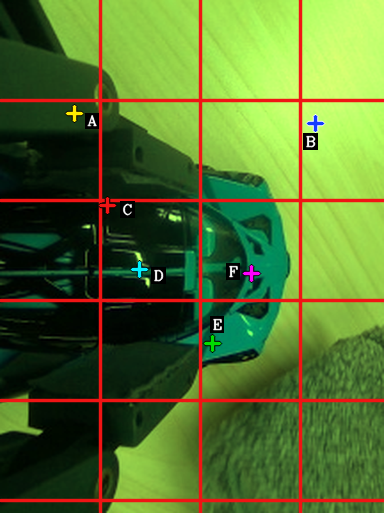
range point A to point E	8 cm
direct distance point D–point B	14 cm
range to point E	12 cm
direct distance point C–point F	6 cm
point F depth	12 cm
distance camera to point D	9 cm
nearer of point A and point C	Point A
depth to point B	19 cm
